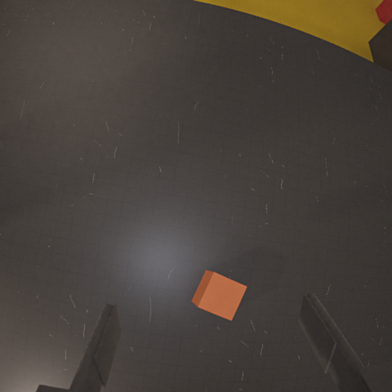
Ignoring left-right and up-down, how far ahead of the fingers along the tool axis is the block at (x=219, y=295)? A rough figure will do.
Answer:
The block at (x=219, y=295) is 8 cm ahead.
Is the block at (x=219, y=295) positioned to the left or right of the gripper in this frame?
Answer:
Confirmed: right.
